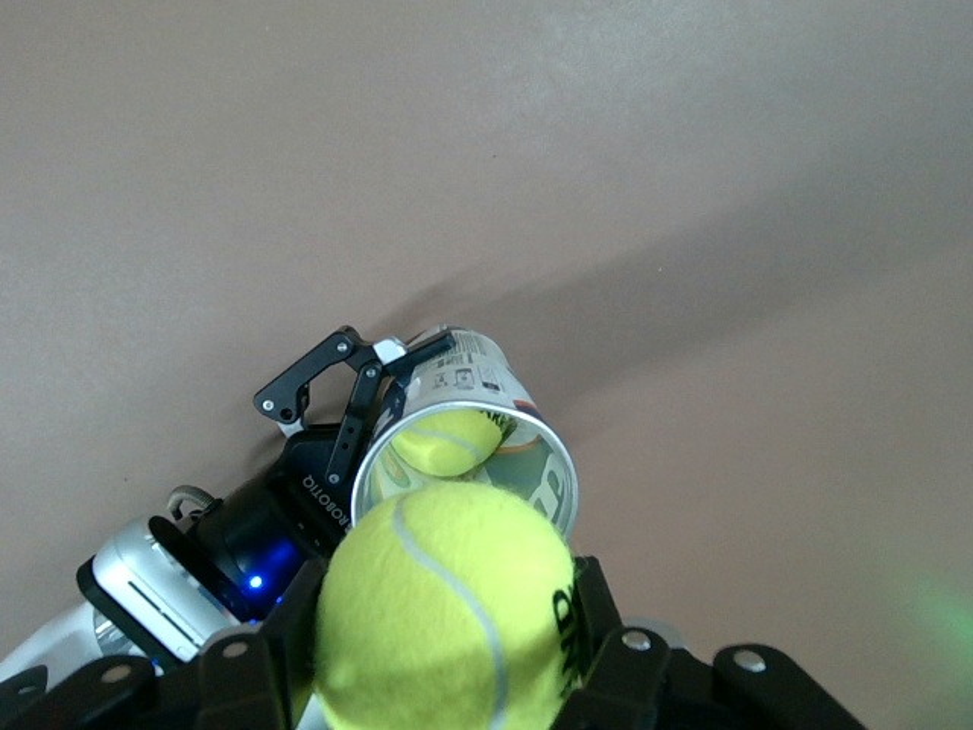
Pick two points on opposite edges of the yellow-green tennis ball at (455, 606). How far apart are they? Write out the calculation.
Real span ≈ 5.6 cm
Endpoints: (318, 606), (569, 606)
Span in the image = 569 − 318 = 251 px
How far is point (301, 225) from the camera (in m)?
0.363
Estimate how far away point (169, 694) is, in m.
0.106
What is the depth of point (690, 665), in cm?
11.1
